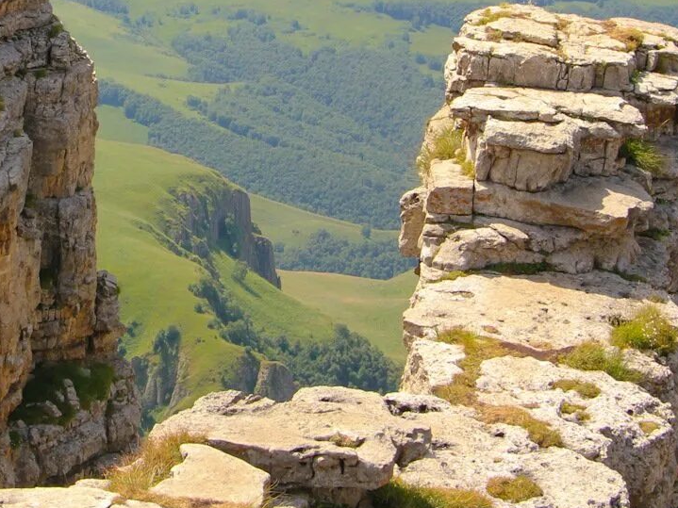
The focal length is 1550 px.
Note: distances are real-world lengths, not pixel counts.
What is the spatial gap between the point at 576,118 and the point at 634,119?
1435 mm

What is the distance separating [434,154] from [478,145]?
3.55m

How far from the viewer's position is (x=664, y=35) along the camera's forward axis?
4624 centimetres

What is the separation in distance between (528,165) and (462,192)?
68.8 inches

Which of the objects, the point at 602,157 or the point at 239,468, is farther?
the point at 602,157

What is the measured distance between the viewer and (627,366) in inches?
1382

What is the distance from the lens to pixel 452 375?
34.2m

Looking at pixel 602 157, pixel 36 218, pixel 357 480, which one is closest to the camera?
pixel 357 480

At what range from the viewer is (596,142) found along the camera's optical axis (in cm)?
3956

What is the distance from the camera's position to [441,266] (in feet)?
127

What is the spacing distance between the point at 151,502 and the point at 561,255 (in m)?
15.3

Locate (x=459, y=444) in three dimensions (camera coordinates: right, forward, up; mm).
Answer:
(2310, 31144, -3682)

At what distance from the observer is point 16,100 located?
150 ft

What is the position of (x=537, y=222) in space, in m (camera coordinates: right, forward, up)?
(4.85, 39.08, 0.80)

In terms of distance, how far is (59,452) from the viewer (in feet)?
160

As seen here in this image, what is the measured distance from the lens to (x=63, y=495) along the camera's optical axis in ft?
90.1

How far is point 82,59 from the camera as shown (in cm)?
4911

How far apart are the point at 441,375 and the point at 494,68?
11.3 m

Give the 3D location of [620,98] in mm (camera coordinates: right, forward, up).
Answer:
(7306, 41515, 4100)

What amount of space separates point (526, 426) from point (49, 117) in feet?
69.4

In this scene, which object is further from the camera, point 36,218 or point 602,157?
point 36,218

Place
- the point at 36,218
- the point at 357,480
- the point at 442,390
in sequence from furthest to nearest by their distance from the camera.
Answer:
the point at 36,218, the point at 442,390, the point at 357,480

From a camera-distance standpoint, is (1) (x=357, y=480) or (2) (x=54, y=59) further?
(2) (x=54, y=59)
